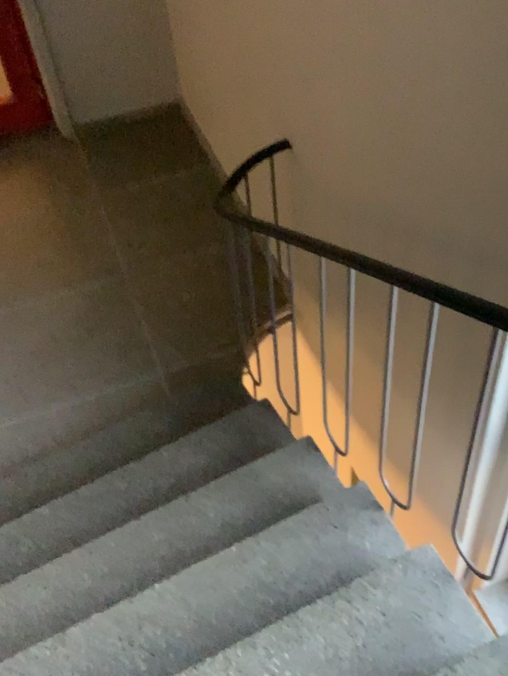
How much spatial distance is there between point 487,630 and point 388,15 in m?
1.50

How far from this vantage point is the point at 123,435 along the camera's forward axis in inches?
124

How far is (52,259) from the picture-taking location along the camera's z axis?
13.2ft

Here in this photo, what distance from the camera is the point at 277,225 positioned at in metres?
3.01

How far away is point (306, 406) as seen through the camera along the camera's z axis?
105 inches

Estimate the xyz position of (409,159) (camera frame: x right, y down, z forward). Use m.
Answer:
(0.41, -0.46, 2.02)

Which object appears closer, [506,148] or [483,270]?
[506,148]

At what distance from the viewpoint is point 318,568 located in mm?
2172

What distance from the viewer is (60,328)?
3.70 m

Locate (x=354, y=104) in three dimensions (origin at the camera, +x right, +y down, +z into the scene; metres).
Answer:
(0.29, -0.68, 2.25)

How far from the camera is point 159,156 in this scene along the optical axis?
179 inches

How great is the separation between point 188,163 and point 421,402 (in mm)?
2546

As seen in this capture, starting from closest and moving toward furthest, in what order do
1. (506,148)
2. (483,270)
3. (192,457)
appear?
(506,148)
(483,270)
(192,457)

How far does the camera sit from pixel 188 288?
3.80m

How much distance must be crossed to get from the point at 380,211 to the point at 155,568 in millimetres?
1246

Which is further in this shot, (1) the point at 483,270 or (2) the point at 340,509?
(2) the point at 340,509

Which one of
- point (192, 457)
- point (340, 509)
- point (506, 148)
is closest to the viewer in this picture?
point (506, 148)

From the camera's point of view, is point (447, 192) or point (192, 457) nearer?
point (447, 192)

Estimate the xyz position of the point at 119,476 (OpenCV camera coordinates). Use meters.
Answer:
(-0.48, 0.49, 2.84)

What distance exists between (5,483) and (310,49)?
194 centimetres

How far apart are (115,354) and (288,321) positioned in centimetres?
130

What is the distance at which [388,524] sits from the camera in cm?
220

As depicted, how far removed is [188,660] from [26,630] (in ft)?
1.67
